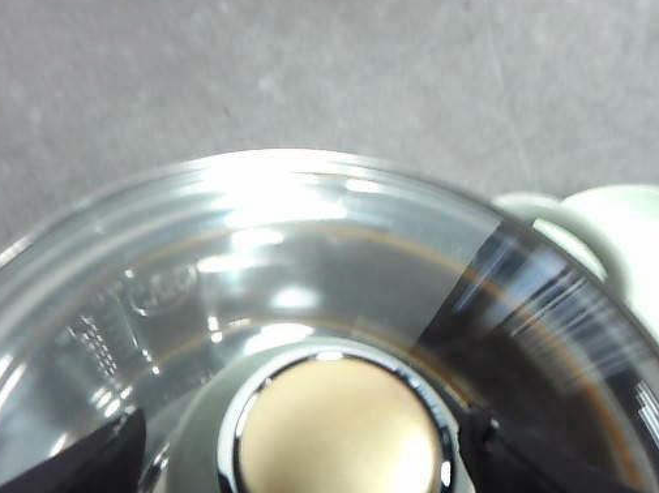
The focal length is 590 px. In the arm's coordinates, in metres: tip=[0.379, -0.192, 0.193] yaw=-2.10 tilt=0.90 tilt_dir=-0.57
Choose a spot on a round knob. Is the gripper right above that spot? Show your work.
Round knob: pixel (339, 451)
Where the gripper would land: (304, 425)
Gap right in the image ≈ 0.005 m
Gap up in the image ≈ -0.011 m
Image right, in the arm's axes = (cos(yaw), sin(yaw)) = (cos(-2.10), sin(-2.10)) = (-0.505, -0.863)
Image up, in the arm's axes = (-sin(yaw), cos(yaw)) = (0.863, -0.505)
Move = gap right × image right + gap up × image up = 0.005 × (-0.505, -0.863) + (-0.011) × (0.863, -0.505) = (-0.012, 0.001) m
New position = tip + move = (0.379, -0.192) + (-0.012, 0.001) = (0.367, -0.191) m
Distance to move = √((-0.012)² + 0.001²) = 0.012 m
Lined up (within 0.02 m)? 0.012 < 0.02, so yes
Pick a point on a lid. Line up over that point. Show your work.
Lid: pixel (209, 262)
Where the gripper would land: (304, 425)
Gap right in the image ≈ -0.033 m
Gap up in the image ≈ 0.082 m
Image right, in the arm's axes = (cos(yaw), sin(yaw)) = (cos(-2.10), sin(-2.10)) = (-0.505, -0.863)
Image up, in the arm's axes = (-sin(yaw), cos(yaw)) = (0.863, -0.505)
Move = gap right × image right + gap up × image up = -0.033 × (-0.505, -0.863) + 0.082 × (0.863, -0.505) = (0.087, -0.013) m
New position = tip + move = (0.379, -0.192) + (0.087, -0.013) = (0.466, -0.205) m
Distance to move = √(0.087² + (-0.013)²) = 0.088 m
Already lined up (within 0.02 m)? 0.088 ≥ 0.02, so no
